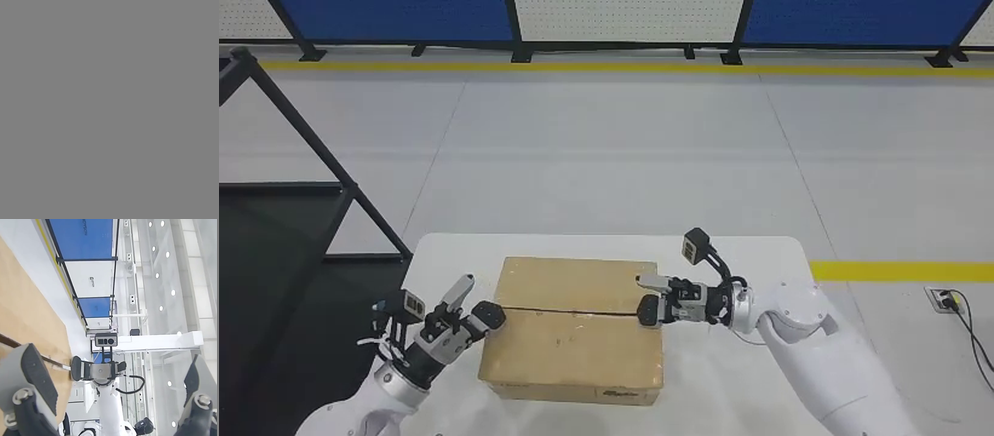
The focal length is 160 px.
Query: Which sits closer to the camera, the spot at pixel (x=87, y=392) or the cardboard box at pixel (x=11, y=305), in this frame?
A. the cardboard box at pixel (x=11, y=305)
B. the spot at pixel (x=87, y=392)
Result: A
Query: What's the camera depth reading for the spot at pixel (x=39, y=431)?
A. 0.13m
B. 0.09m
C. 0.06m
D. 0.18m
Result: C
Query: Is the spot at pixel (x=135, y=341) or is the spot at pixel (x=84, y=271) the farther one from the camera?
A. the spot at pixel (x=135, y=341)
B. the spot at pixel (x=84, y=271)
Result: A
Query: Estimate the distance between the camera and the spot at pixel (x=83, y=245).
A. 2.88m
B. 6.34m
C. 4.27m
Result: A
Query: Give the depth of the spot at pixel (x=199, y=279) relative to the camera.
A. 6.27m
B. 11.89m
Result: A
